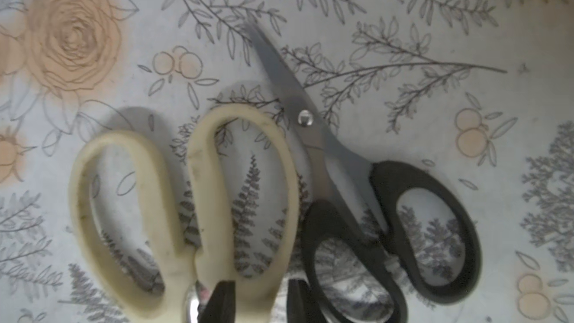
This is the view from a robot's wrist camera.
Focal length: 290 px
The estimated depth of the dark blue scissors from the camera is 4.0 inches.
Depth aside, aligning with the dark blue scissors needs a move of 1.7 inches right and 1.1 inches up.
